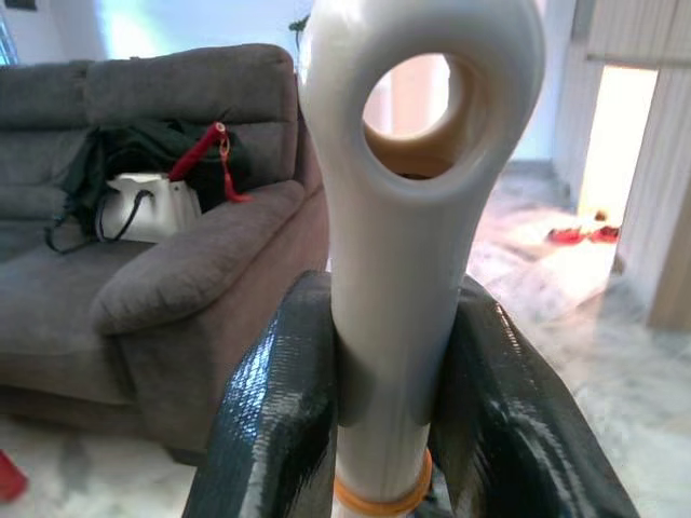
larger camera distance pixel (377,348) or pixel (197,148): pixel (197,148)
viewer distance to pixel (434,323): 69 millimeters
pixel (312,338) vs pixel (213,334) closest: pixel (312,338)
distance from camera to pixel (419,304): 65 millimeters
